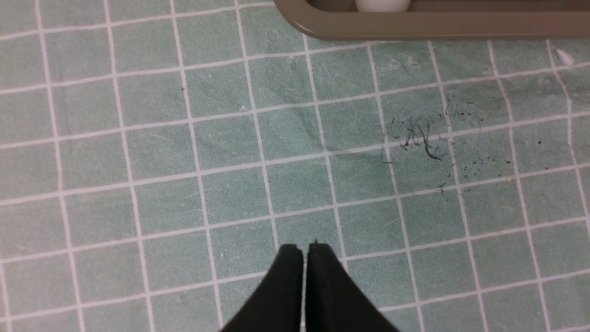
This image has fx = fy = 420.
How far away does pixel (292, 131) sit from the point where this was shot?
30.8 centimetres

How far away does pixel (267, 305) sit from the point where this was shot?
8.3 centimetres

How far away does pixel (520, 176) sit from the point where this was shot?
31.9 centimetres

